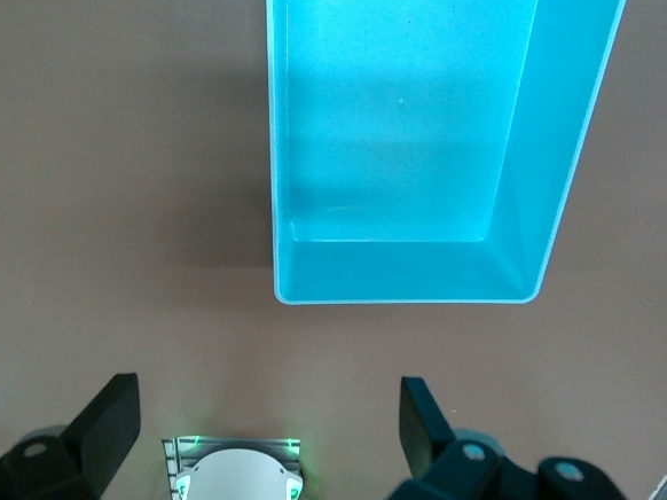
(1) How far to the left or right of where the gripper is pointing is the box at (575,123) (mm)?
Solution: right: 222 mm
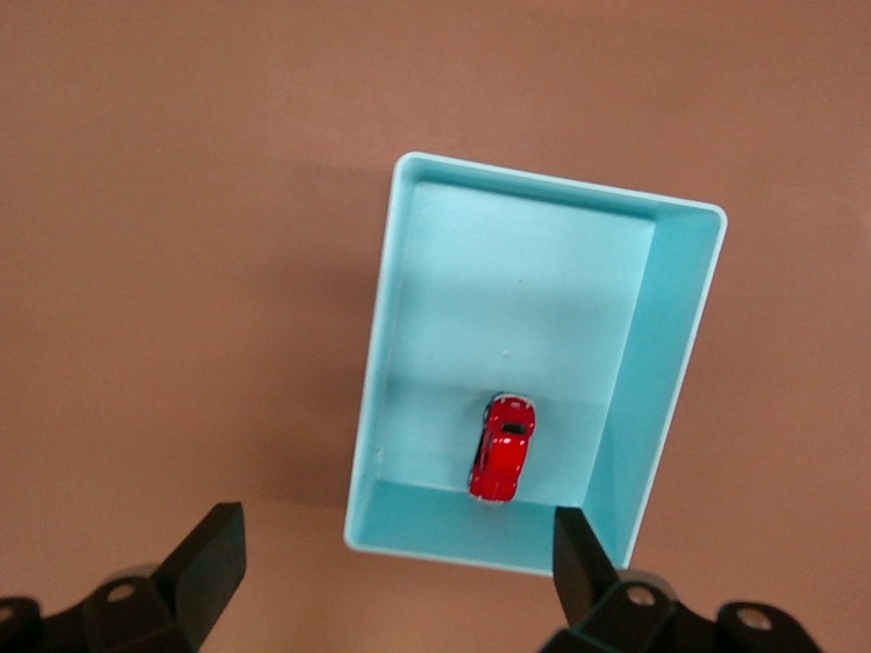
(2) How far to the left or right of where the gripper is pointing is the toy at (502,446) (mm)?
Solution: right: 72 mm
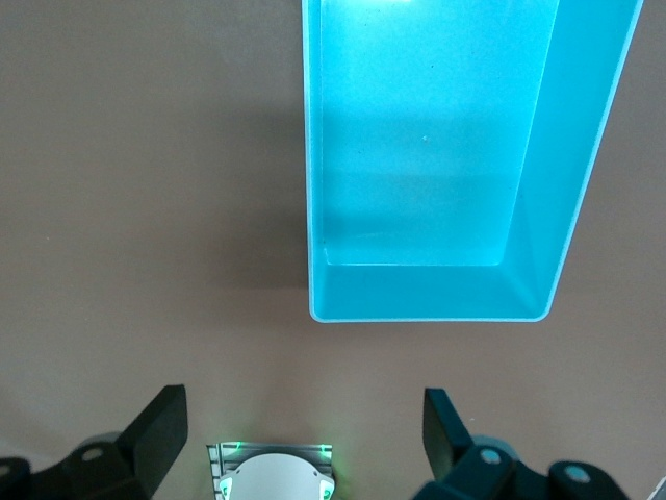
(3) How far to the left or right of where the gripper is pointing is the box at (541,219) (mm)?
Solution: right: 218 mm
